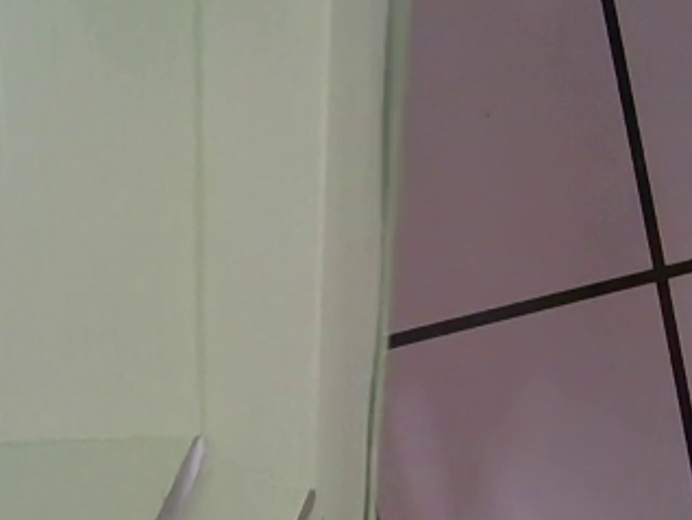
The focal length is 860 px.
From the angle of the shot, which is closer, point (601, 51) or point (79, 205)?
point (79, 205)

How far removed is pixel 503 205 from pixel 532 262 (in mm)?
18

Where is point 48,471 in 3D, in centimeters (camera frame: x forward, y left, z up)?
(21.5, 7.7, -5.4)

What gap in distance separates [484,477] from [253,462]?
0.07m

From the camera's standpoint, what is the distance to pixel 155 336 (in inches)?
8.63

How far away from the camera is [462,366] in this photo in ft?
0.79

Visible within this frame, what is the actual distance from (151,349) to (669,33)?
0.17 m

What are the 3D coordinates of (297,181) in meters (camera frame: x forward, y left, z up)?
(0.210, 0.012, 0.018)

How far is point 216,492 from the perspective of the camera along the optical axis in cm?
21.6

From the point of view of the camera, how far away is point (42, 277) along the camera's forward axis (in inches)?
8.43

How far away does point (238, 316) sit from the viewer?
0.22 m

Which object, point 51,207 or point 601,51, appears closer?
point 51,207

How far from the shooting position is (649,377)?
252 mm

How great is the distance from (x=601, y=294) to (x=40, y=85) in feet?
0.53

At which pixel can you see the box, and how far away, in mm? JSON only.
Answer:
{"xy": [38, 166], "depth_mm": 213}

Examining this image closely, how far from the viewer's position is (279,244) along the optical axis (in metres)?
0.21

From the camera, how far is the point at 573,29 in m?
0.25
